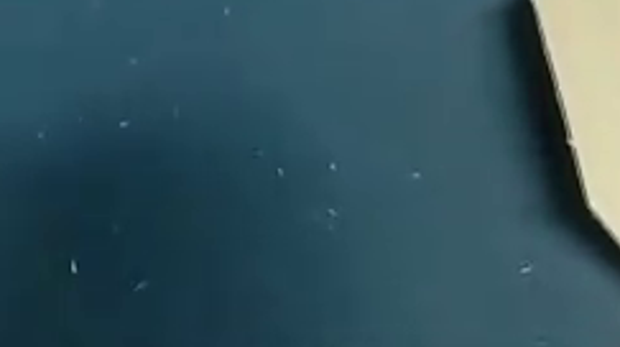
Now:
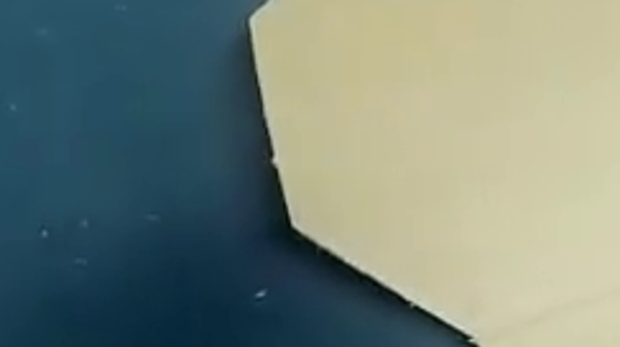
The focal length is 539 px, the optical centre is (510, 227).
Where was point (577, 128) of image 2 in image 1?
out of view
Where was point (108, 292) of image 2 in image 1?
[376, 250]
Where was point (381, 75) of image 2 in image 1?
[611, 83]
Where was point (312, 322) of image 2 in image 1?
[570, 299]
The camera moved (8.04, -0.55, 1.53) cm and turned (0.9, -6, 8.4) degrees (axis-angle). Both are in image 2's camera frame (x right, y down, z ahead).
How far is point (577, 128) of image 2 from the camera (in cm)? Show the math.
Same point in image 1: out of view, so can't triangulate
Estimated depth ≈ 17.2 cm
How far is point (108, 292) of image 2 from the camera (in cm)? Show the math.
Same point in image 1: (376, 250)
Lens distortion: too large to triangulate
Estimated depth ≈ 10.2 cm
